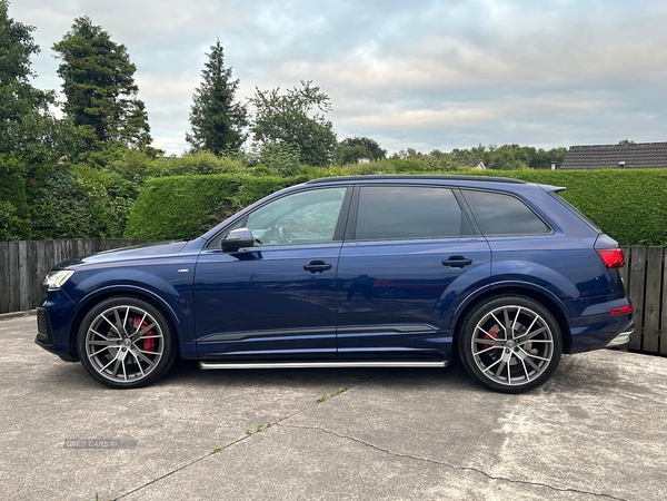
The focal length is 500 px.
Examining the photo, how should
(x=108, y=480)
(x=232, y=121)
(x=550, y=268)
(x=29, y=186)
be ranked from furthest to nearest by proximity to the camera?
(x=232, y=121), (x=29, y=186), (x=550, y=268), (x=108, y=480)

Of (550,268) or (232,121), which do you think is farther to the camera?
(232,121)

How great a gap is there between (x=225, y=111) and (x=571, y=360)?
4368 centimetres

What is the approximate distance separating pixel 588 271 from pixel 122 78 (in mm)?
45134

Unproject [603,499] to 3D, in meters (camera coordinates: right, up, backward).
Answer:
(1.42, -1.30, -2.63)

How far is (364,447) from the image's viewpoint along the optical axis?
3.21 m

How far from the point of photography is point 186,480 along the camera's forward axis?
9.23ft

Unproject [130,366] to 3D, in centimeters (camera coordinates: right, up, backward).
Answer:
(-179, -102, -441)

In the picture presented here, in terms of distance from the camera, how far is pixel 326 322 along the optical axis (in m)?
4.21

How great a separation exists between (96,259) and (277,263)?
1644 mm

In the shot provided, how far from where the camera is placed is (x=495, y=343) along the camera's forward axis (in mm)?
4168

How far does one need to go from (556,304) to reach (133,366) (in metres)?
3.66

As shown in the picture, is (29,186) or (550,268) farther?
(29,186)

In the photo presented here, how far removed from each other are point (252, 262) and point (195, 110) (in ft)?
145

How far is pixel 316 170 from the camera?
13195 mm

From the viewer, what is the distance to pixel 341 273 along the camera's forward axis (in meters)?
4.18

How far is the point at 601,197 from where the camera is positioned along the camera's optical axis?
6.55 meters

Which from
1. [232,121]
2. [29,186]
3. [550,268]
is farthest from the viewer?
[232,121]

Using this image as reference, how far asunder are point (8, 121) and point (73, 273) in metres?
6.72

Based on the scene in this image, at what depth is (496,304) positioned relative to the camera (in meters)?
4.16

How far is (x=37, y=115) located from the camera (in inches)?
383

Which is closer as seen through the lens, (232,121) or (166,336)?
(166,336)

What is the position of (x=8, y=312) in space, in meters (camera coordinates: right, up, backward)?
(-5.11, -0.97, -7.88)
